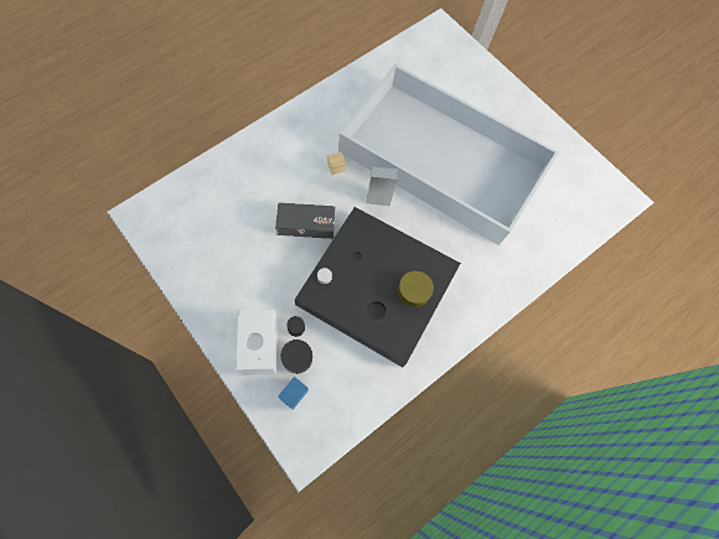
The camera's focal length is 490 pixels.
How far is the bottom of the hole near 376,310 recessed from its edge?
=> around 8 mm
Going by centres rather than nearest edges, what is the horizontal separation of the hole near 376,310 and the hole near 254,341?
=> around 198 mm
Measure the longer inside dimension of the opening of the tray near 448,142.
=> around 328 mm
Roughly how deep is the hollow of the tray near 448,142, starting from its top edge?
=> around 51 mm
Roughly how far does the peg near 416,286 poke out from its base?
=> around 21 mm
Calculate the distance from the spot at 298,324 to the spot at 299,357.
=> around 54 mm
